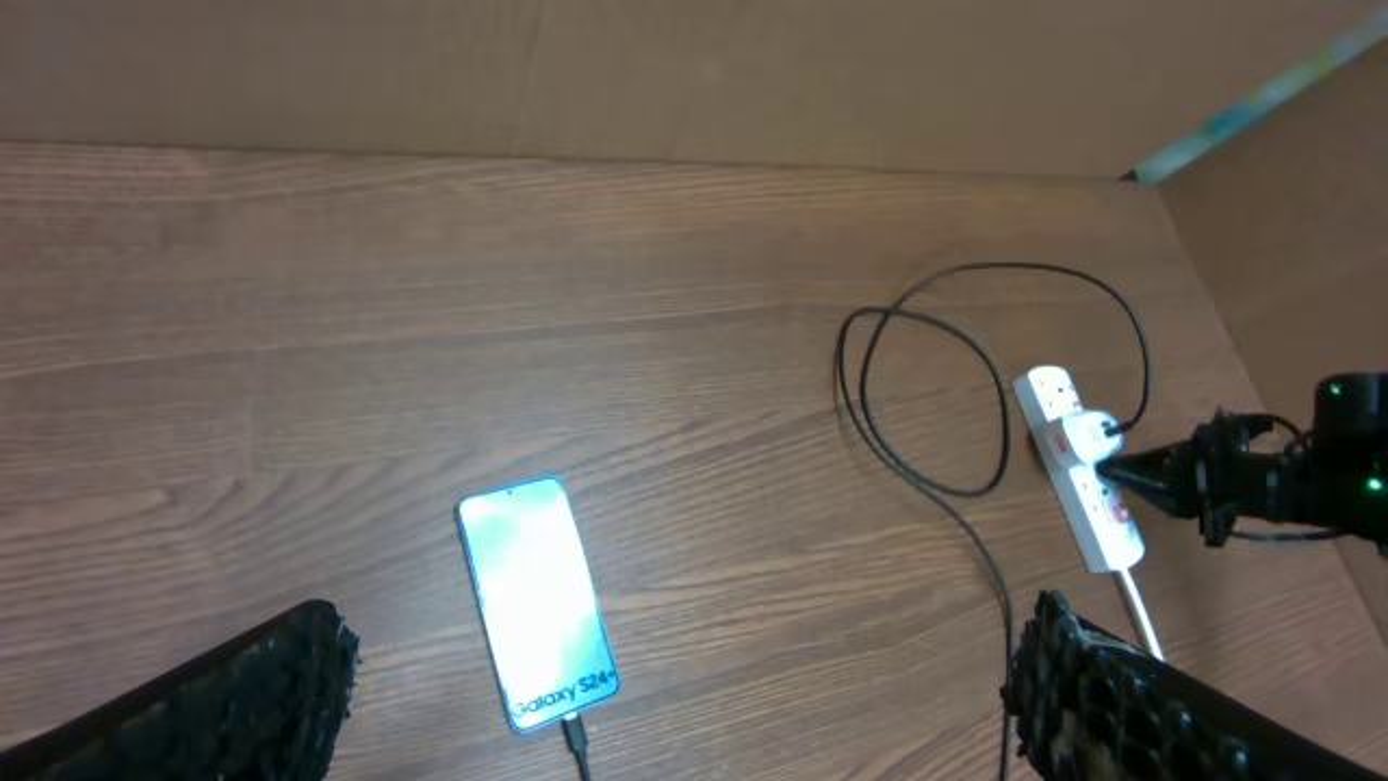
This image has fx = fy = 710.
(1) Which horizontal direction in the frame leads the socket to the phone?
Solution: left
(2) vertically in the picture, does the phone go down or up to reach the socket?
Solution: up
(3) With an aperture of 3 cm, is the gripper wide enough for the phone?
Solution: No
